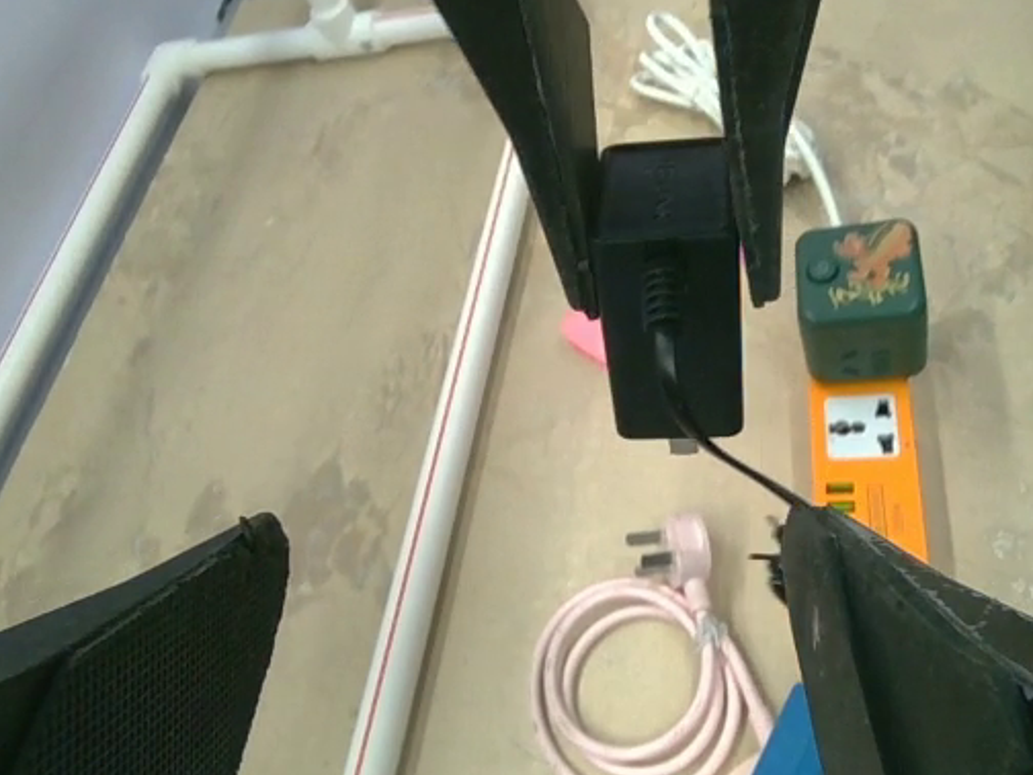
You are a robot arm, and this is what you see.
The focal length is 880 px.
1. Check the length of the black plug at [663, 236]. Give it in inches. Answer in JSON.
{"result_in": 2.0}
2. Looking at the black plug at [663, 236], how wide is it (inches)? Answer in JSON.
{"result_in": 0.9}
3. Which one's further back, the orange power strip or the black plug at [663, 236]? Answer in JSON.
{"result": "orange power strip"}
